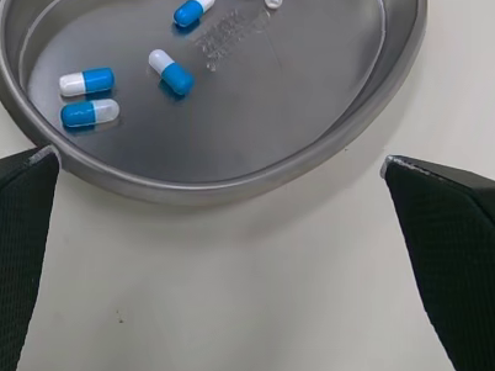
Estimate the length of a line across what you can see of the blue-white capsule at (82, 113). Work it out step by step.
True size ≈ 1.9 cm
Edge pixels: (62, 117), (118, 108)
Apparent size = √((118 − 62)² + (117 − 108)²) = 57 px
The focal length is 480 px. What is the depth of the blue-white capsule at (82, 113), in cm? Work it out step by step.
Distance = focal length × true size / apparent size = 480 × 1.9 / 57 = 16.0 cm
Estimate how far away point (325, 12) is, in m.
0.20
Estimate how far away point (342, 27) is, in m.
0.20
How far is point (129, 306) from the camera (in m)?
0.14
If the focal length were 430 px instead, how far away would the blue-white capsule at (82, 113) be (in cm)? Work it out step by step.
Distance = focal length × true size / apparent size = 430 × 1.9 / 57 = 14.3 cm
